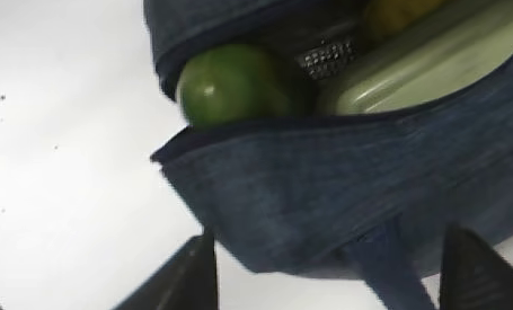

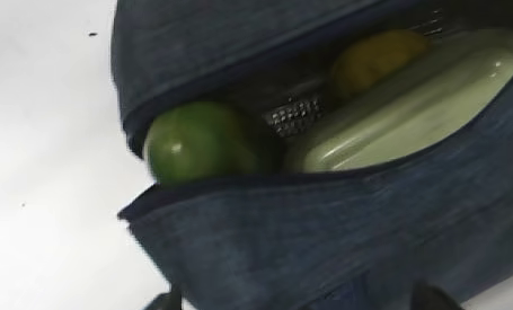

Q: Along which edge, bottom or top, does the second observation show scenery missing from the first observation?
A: top
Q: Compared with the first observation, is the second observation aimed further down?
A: no
